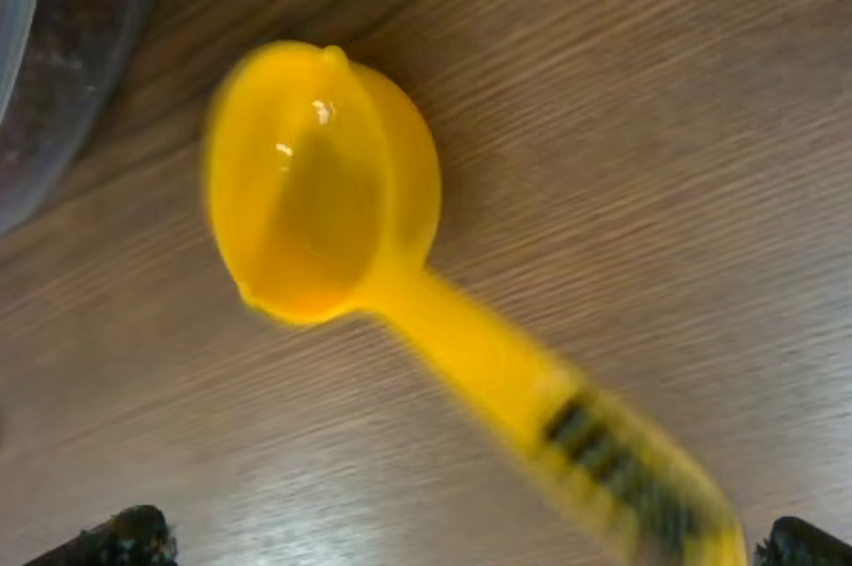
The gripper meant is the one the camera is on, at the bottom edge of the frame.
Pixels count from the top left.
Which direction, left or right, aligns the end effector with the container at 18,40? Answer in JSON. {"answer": "left"}
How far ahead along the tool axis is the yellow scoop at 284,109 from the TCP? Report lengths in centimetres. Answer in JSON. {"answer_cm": 7.9}
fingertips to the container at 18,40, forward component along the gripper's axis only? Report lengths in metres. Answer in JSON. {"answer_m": 0.052}
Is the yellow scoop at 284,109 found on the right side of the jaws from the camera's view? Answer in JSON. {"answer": false}
